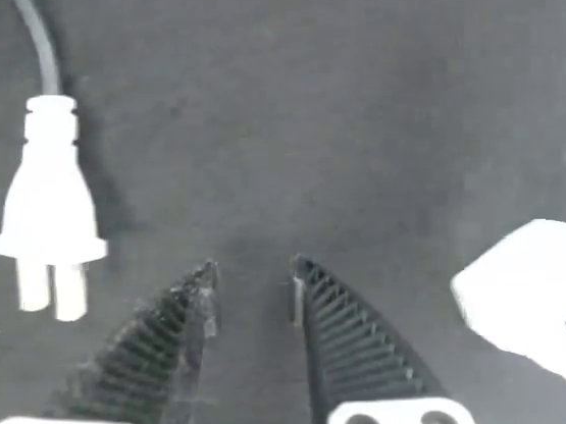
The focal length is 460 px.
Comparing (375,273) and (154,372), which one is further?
(375,273)

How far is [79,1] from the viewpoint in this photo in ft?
0.36

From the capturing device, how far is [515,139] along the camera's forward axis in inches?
7.01

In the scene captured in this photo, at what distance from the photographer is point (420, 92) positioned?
0.16 m

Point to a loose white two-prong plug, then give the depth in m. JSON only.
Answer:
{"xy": [48, 216], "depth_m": 0.116}

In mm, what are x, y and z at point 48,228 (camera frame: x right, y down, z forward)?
(-60, 4, 116)

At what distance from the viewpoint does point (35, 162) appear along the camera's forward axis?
0.11m

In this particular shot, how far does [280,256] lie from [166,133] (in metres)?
0.06

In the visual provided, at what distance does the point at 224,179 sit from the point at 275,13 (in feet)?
0.16

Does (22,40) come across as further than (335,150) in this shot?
No

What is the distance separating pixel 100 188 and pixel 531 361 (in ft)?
0.69

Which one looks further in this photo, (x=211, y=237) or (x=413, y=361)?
(x=211, y=237)

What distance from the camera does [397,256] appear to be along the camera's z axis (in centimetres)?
17.4

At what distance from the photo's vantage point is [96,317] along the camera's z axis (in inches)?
5.22

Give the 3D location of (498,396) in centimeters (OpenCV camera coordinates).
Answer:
(10.1, 8.7, 22.2)

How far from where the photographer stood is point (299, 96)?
13.9cm

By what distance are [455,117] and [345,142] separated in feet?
0.15

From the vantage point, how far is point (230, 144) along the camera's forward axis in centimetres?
13.4
